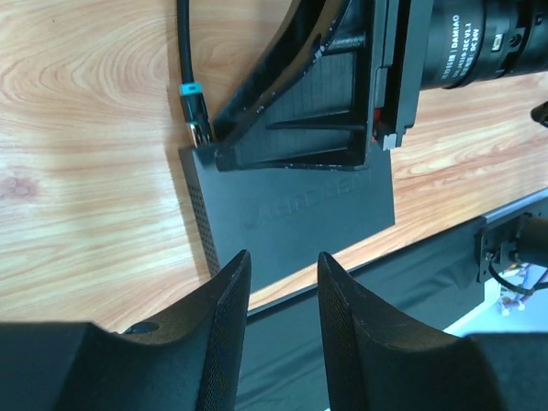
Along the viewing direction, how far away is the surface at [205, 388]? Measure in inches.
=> 2.5 in, roughly.
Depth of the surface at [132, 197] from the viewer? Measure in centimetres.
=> Maybe 20.9 cm.
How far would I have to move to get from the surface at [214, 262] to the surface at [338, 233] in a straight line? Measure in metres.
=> I get 0.095 m.
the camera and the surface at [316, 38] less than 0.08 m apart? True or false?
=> false
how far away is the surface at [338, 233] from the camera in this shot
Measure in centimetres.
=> The camera is 26.5 cm from the surface at [338, 233].
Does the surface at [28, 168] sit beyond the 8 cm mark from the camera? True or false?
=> true
